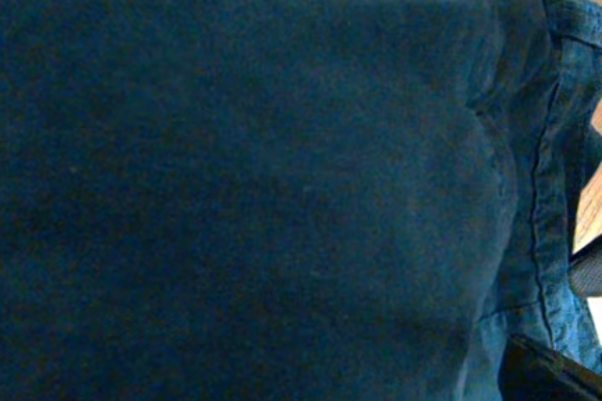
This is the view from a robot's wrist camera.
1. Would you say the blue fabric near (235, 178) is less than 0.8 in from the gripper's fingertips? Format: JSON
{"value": false}
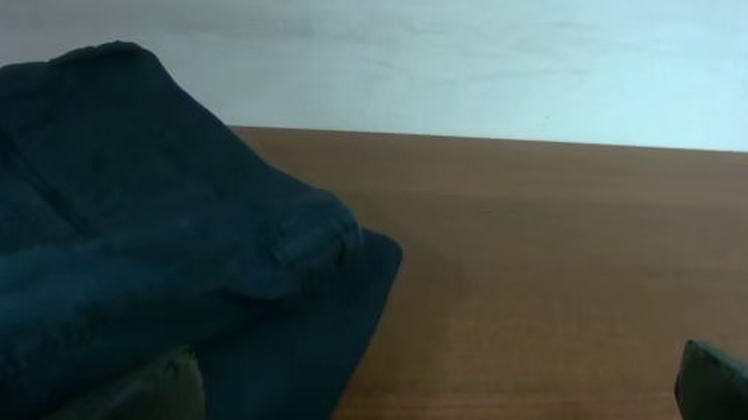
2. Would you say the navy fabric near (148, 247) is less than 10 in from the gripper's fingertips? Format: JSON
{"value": true}
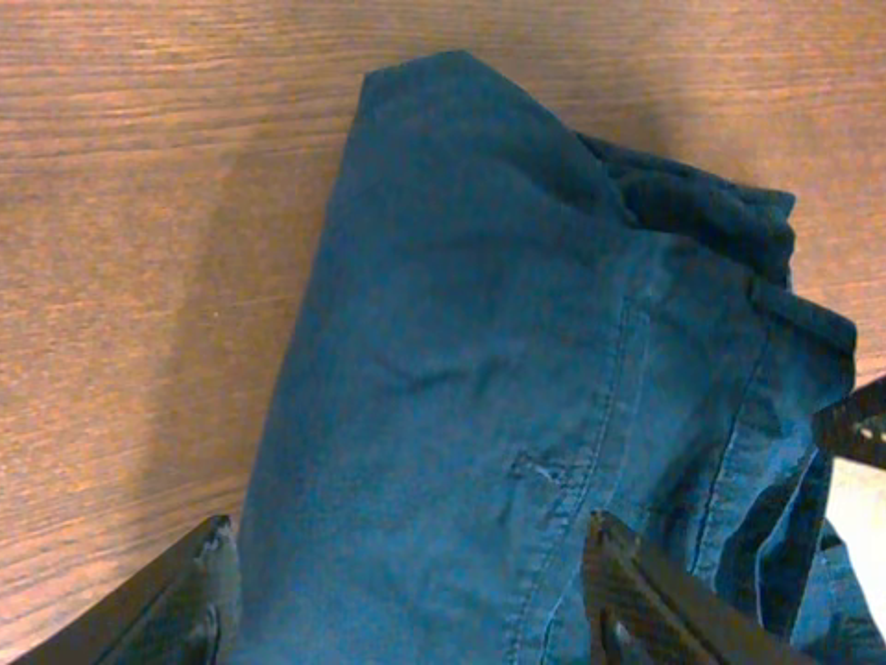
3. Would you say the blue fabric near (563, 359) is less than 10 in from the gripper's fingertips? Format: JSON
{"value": true}
